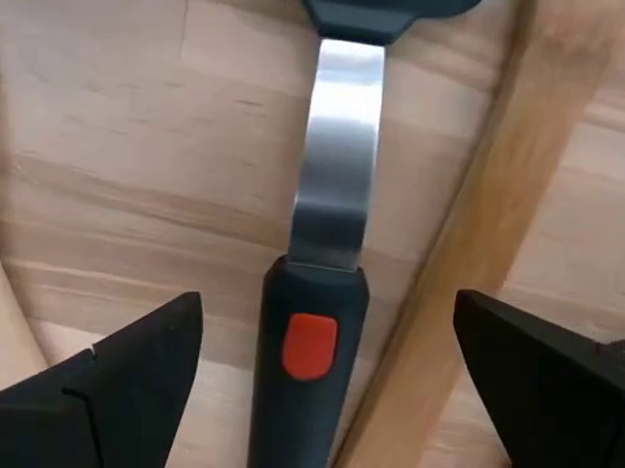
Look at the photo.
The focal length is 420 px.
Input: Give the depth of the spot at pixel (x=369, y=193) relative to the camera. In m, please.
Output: 0.108 meters
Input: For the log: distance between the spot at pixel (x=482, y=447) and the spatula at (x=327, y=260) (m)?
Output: 0.099 meters
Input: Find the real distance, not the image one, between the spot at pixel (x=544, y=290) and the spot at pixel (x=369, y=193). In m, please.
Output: 0.068 meters
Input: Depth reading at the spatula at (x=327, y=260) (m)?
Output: 0.109 meters
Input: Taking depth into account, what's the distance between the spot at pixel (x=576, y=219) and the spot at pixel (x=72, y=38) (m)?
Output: 0.152 meters
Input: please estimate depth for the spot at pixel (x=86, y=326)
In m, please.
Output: 0.137 meters
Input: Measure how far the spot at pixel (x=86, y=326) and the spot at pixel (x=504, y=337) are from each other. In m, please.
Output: 0.125 meters
